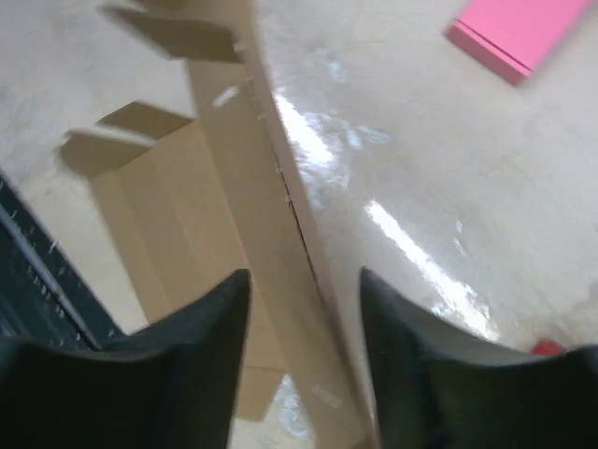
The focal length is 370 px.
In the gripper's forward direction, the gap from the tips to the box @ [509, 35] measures 252 mm.
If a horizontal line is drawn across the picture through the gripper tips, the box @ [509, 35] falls above it.
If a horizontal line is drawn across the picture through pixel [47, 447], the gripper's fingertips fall above it.
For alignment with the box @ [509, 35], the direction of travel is right.
